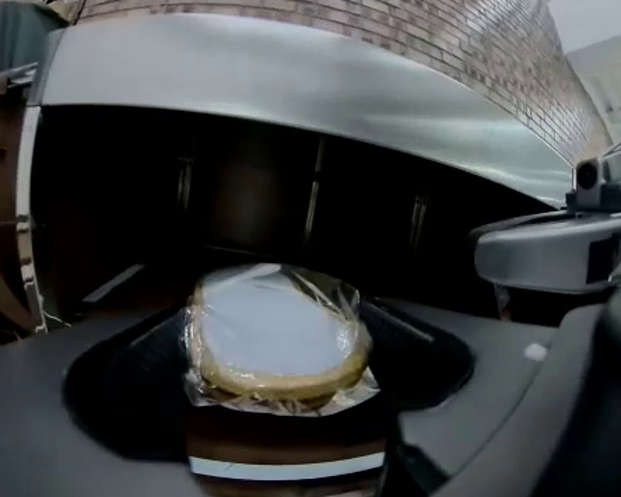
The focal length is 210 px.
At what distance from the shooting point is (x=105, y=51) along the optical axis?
0.068 meters

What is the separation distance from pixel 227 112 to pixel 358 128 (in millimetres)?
93

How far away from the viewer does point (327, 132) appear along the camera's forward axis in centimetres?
13.0

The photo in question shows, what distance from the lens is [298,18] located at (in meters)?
0.451

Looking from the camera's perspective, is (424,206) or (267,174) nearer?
(267,174)

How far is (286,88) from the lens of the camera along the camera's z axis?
0.375 ft

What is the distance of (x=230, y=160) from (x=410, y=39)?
0.830 meters

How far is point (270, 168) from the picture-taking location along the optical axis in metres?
0.529

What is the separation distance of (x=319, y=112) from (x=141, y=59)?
0.140 metres

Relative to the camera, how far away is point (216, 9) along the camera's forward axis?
37.7cm

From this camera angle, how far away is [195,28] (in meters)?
0.083

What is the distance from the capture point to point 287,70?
11.0 centimetres

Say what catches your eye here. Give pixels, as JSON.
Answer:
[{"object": "slipper", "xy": [276, 331]}]

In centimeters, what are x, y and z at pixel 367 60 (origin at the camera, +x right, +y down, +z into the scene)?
(4.8, -13.4, 11.8)

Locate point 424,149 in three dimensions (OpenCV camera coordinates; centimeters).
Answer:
(9.3, -7.4, 14.9)

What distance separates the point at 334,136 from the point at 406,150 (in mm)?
58

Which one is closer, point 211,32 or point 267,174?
point 211,32

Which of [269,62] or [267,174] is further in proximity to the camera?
[267,174]
